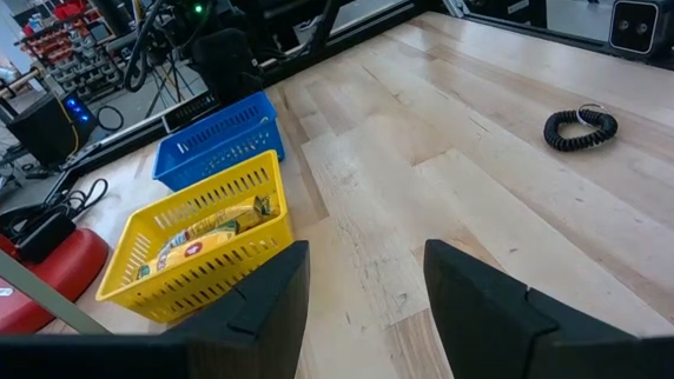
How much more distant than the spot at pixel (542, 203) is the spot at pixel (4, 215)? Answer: 28.8 cm
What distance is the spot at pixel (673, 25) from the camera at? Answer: 32.0 cm
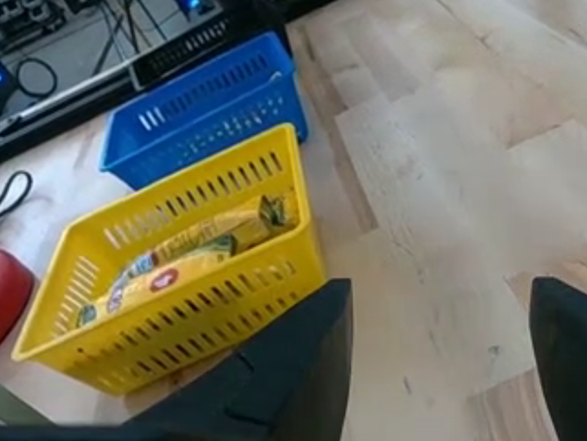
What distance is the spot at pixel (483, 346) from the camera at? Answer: 24.3 cm
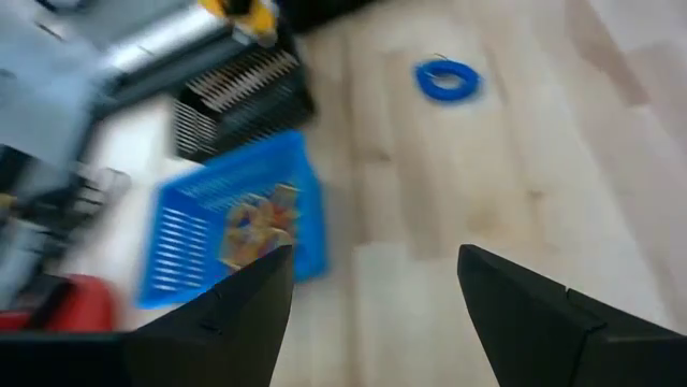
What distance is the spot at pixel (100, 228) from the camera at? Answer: 42.4 cm
